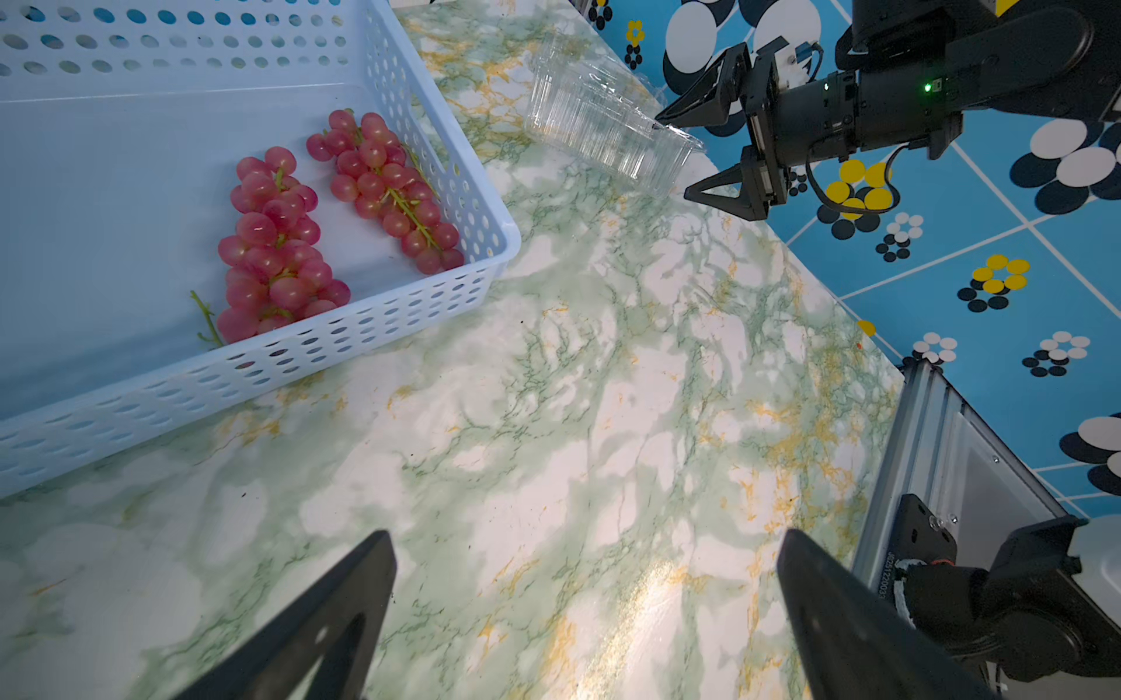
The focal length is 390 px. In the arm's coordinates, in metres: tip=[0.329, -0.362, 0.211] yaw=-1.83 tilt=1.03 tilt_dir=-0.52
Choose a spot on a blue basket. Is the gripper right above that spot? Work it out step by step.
Blue basket: pixel (424, 290)
Going straight down, the gripper lands at: (461, 558)
Error right in the image ≈ -0.051 m
Error up in the image ≈ 0.128 m
Image right, in the arm's axes = (cos(yaw), sin(yaw)) = (cos(-1.83), sin(-1.83)) = (-0.256, -0.967)
Image up, in the arm's axes = (-sin(yaw), cos(yaw)) = (0.967, -0.256)
Move = error right × image right + error up × image up = -0.051 × (-0.256, -0.967) + 0.128 × (0.967, -0.256) = (0.137, 0.017) m
Target = tip + move = (0.329, -0.362) + (0.137, 0.017) = (0.466, -0.345) m
Distance to move = √(0.137² + 0.017²) = 0.138 m
Lined up (within 0.02 m)? 0.138 ≥ 0.02, so no
